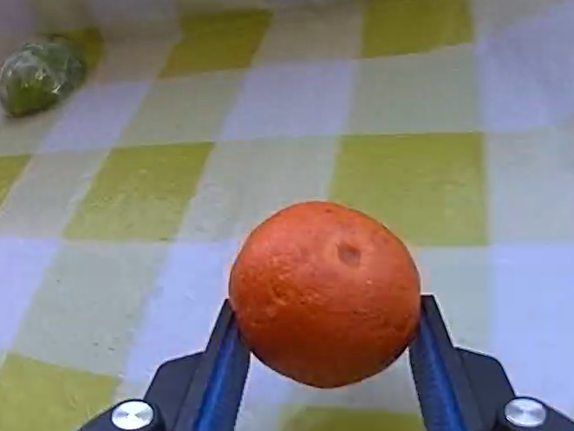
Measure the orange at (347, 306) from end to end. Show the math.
Physical span: about 3.9 cm
Edges: (239, 252), (411, 338)
Span in the image = sqrt((411 - 239)^2 + (338 - 252)^2) = 192 px
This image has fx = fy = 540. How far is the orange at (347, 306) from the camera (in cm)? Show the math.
Depth = focal length * physical span / span in the image = 540 * 3.9 / 192 = 11.0 cm
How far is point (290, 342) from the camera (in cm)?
10.0
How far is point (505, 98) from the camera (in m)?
0.213
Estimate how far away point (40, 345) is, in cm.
17.0
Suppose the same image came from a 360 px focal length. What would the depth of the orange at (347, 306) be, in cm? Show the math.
Depth = focal length * physical span / span in the image = 360 * 3.9 / 192 = 7.3 cm
